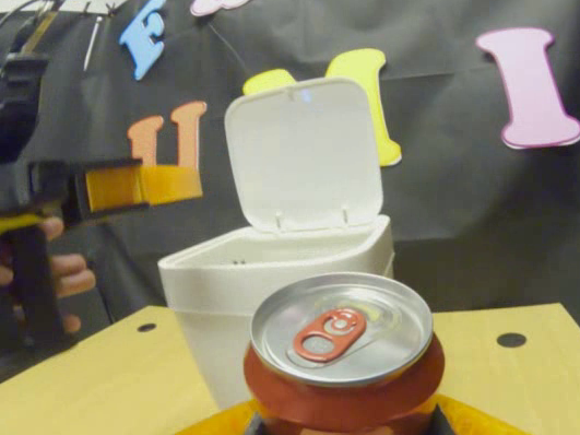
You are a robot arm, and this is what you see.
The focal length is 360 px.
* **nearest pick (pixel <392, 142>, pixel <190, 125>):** pixel <392, 142>
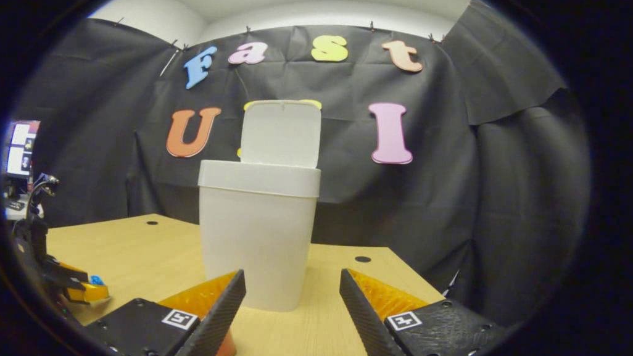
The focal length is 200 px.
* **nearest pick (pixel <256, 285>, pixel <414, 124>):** pixel <256, 285>
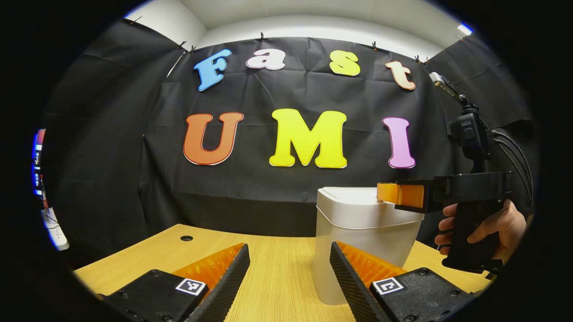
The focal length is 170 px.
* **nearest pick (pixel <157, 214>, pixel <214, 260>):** pixel <214, 260>
